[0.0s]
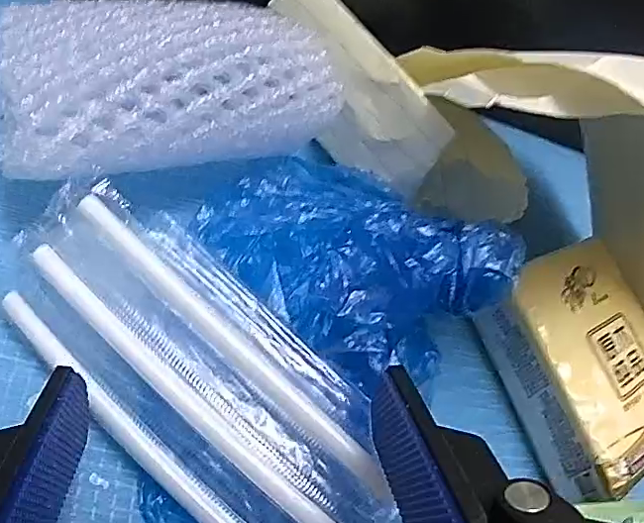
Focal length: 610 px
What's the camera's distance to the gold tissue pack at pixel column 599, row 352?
around 16.2 centimetres
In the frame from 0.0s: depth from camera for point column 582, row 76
around 11.8 centimetres
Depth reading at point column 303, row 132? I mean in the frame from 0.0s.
around 15.7 centimetres
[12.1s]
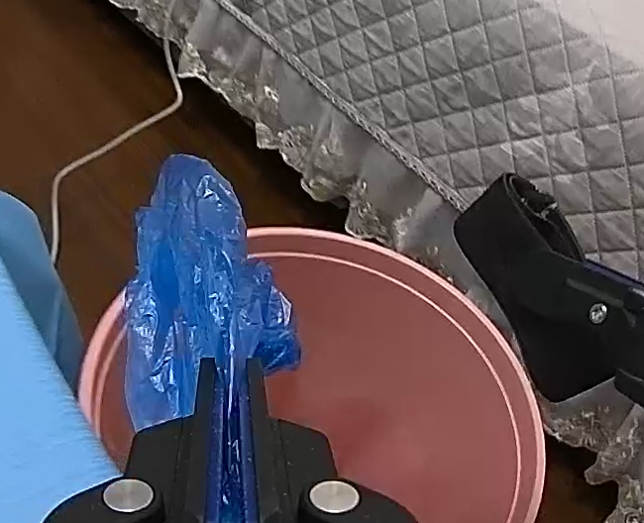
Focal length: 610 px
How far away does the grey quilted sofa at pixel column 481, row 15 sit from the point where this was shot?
around 51.0 centimetres
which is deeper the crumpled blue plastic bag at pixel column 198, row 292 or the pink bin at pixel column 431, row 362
the pink bin
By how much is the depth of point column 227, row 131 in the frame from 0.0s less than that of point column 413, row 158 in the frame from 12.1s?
48.1 centimetres
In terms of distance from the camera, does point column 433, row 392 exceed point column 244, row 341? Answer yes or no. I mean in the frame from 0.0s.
yes
